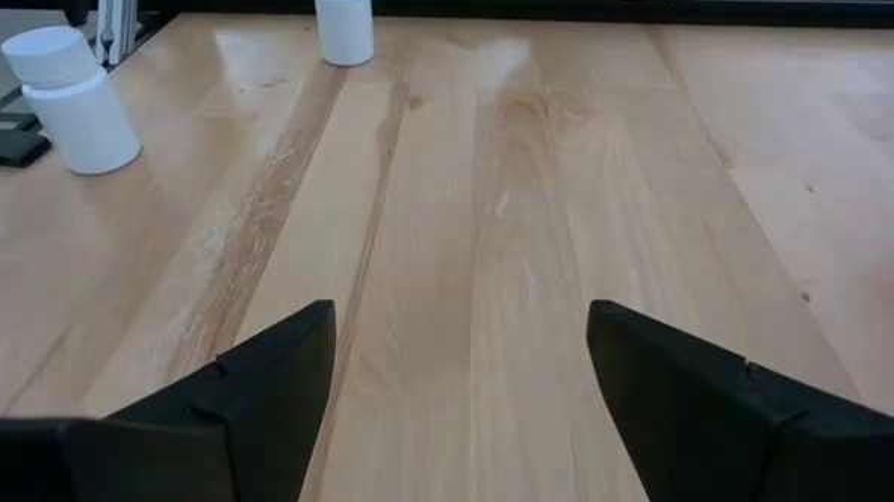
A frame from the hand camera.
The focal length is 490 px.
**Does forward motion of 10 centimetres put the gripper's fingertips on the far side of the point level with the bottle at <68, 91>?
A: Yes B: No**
B: No

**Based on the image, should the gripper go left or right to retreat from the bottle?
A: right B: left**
A: right

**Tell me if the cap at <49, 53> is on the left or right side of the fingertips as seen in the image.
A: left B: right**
A: left

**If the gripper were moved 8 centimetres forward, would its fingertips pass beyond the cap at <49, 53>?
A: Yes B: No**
B: No

